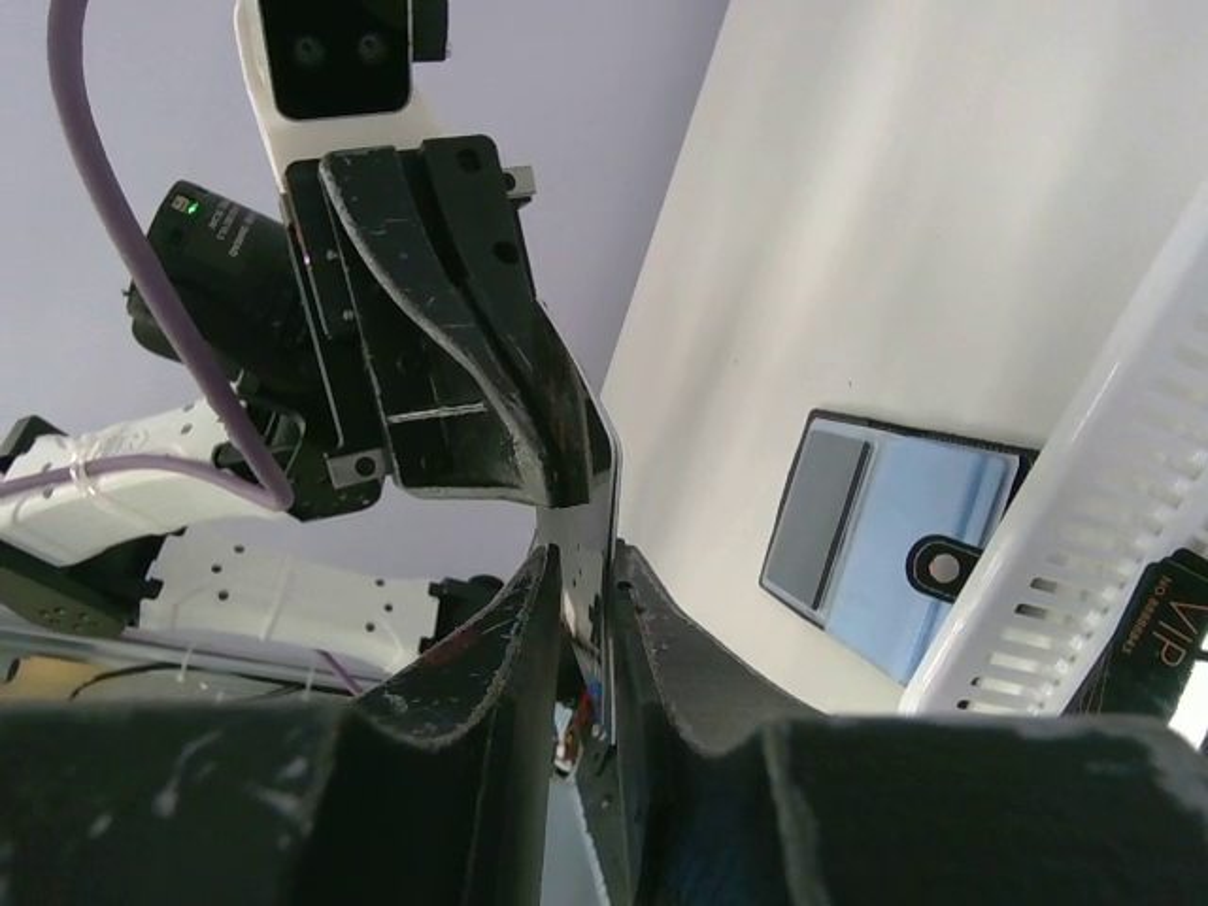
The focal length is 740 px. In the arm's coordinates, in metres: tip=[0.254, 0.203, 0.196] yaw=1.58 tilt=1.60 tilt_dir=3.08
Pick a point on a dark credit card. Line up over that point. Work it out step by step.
Dark credit card: at (1139, 678)
Going straight down, the gripper lands at: (1181, 716)
Error right in the image ≈ -0.002 m
Error up in the image ≈ 0.011 m
Image right, in the arm's axes = (cos(yaw), sin(yaw)) = (cos(1.58), sin(1.58)) = (-0.009, 1.000)
Image up, in the arm's axes = (-sin(yaw), cos(yaw)) = (-1.000, -0.009)
Move = error right × image right + error up × image up = -0.002 × (-0.009, 1.000) + 0.011 × (-1.000, -0.009) = (-0.011, -0.002) m
Target = tip + move = (0.254, 0.203) + (-0.011, -0.002) = (0.243, 0.201) m
Distance to move = √((-0.011)² + (-0.002)²) = 0.011 m
Already lined up (within 0.02 m)? 0.011 < 0.02, so yes
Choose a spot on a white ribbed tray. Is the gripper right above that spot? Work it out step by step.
White ribbed tray: at (1114, 495)
Going straight down, the gripper lands at: (1181, 716)
Error right in the image ≈ 0.025 m (measured in the arm's xy plane; from this camera angle, the point appears left of the landing spot)
Error up in the image ≈ 0.055 m
Image right, in the arm's axes = (cos(yaw), sin(yaw)) = (cos(1.58), sin(1.58)) = (-0.009, 1.000)
Image up, in the arm's axes = (-sin(yaw), cos(yaw)) = (-1.000, -0.009)
Move = error right × image right + error up × image up = 0.025 × (-0.009, 1.000) + 0.055 × (-1.000, -0.009) = (-0.055, 0.025) m
Target = tip + move = (0.254, 0.203) + (-0.055, 0.025) = (0.199, 0.228) m
Distance to move = √((-0.055)² + 0.025²) = 0.060 m
Lined up (within 0.02 m)? 0.060 ≥ 0.02, so no
